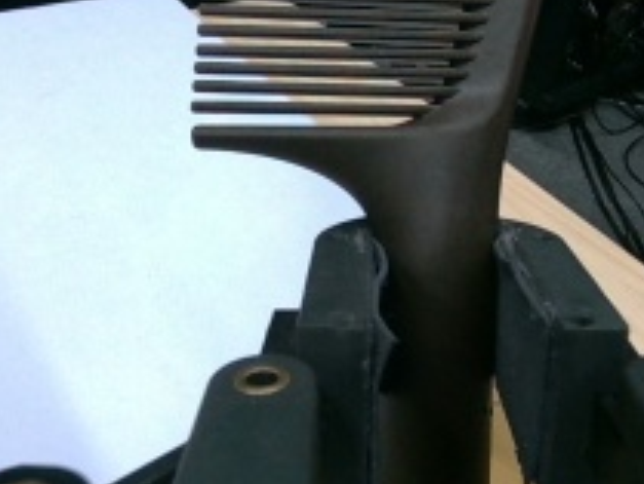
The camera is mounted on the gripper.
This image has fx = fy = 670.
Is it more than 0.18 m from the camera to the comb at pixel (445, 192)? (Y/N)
N
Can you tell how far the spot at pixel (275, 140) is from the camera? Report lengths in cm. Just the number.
8.4
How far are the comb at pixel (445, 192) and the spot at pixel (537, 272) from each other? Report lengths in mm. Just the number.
15
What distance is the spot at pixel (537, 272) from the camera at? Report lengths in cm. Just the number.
8.2
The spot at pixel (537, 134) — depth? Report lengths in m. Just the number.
1.541
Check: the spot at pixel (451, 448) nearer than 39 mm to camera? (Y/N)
N
